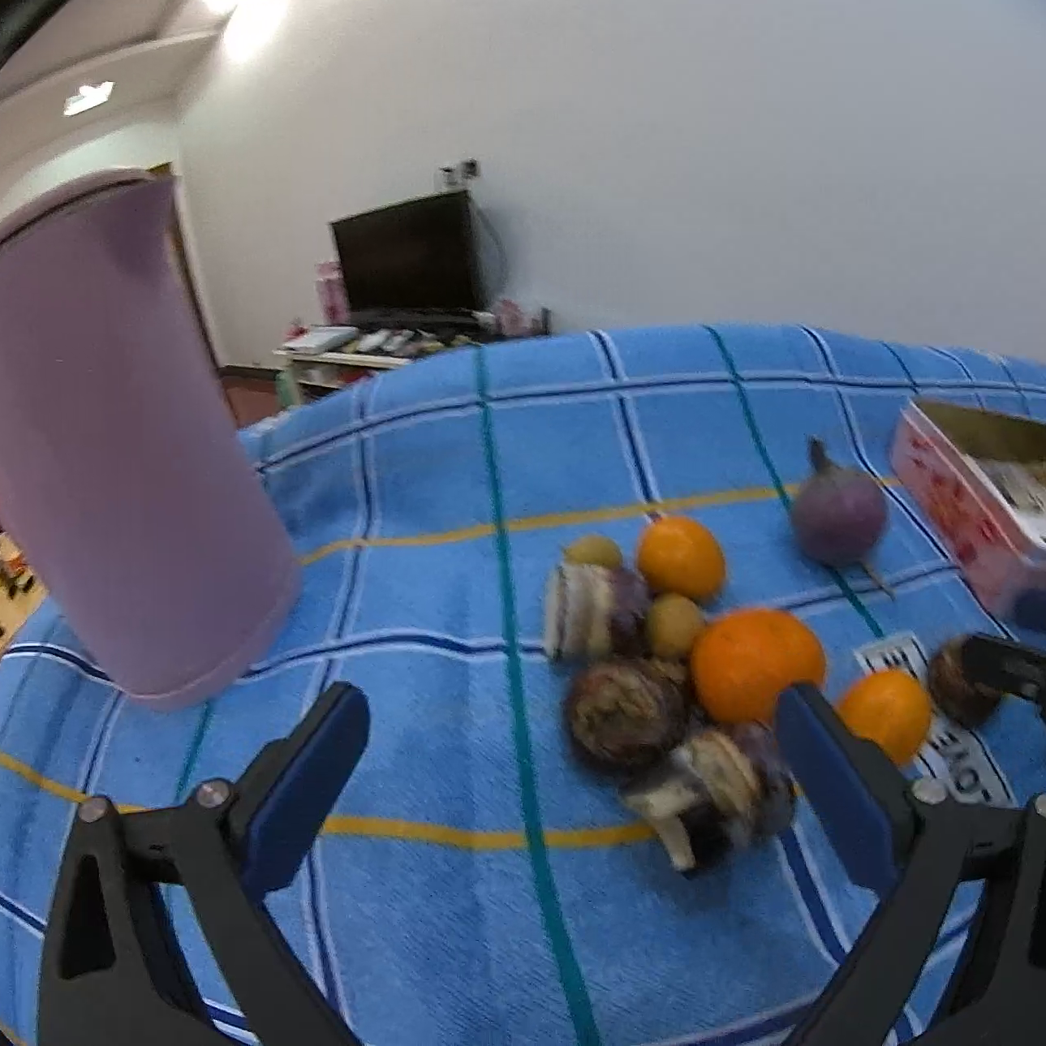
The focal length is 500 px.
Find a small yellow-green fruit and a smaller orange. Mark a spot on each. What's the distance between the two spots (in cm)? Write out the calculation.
Small yellow-green fruit: pixel (596, 549), depth ≈ 20.9 cm
Smaller orange: pixel (677, 557), depth ≈ 20.0 cm
Offset in the image plane ≈ 3.3 cm
Depth offset = 20.9 − 20.0 = 0.9 cm
Total distance = √(offset in the image plane² + depth offset²) = √(3.3² + 0.9²) = 3.4 cm
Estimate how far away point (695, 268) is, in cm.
120.8
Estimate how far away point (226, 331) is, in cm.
292.4
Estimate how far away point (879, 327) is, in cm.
101.8
